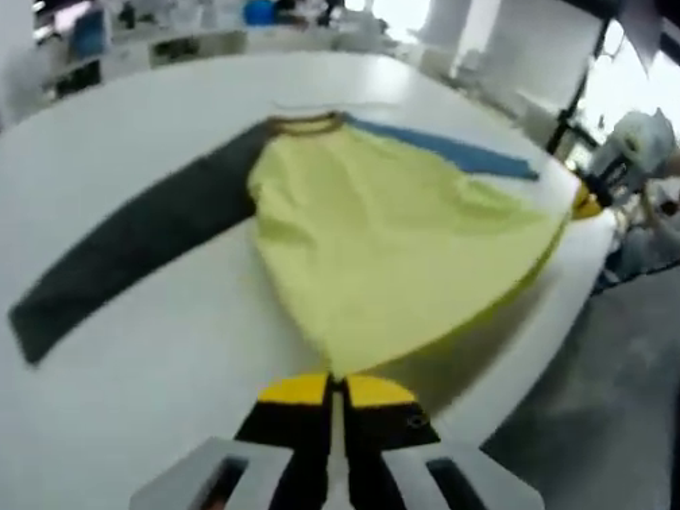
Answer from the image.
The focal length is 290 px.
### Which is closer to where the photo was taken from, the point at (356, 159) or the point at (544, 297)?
The point at (544, 297).

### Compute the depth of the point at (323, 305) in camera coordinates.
23.2 cm.

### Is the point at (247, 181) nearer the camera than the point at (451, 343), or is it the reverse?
The point at (451, 343).

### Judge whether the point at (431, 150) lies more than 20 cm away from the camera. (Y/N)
Y.

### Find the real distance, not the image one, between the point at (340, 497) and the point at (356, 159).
38.6 cm.

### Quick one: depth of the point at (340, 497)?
14.0 cm.

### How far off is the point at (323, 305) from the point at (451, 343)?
11.8 cm.

